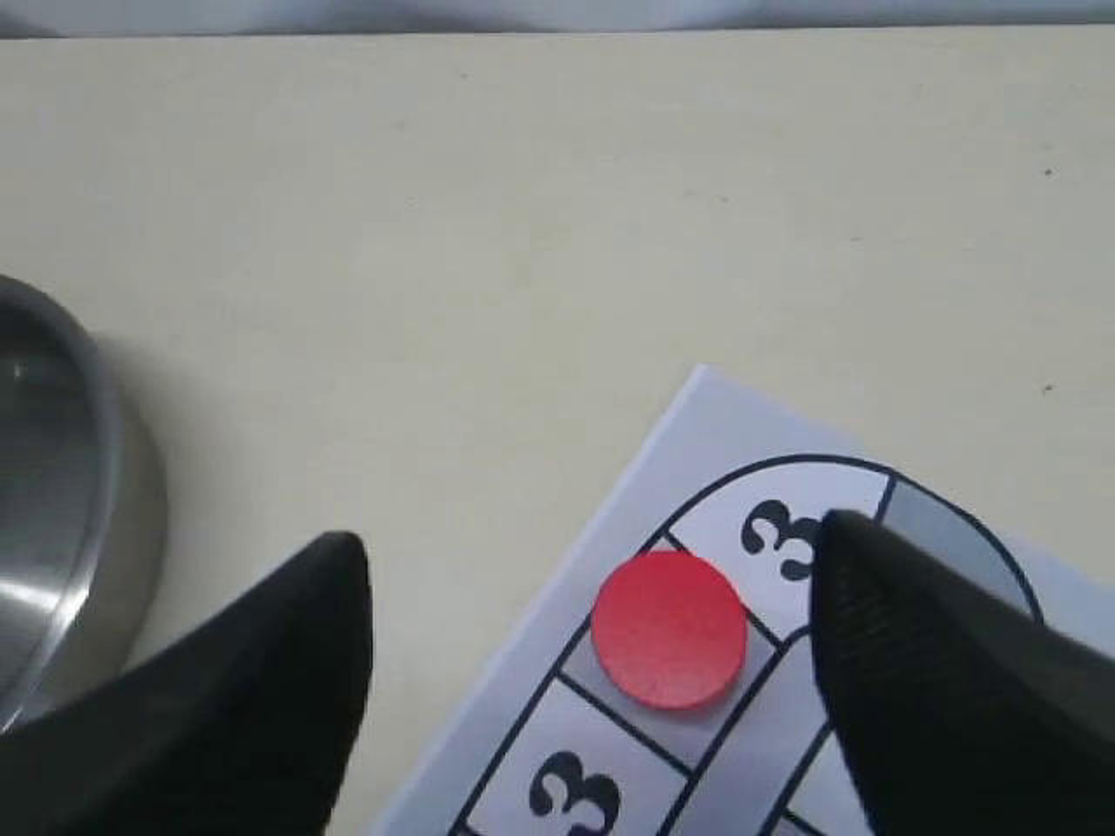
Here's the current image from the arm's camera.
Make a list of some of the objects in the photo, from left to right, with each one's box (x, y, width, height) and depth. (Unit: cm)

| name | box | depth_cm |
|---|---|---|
| metal bowl | [0, 277, 167, 453] | 28.8 |
| white paper game board | [375, 369, 740, 467] | 23.3 |
| red round disc | [591, 550, 156, 161] | 18.7 |

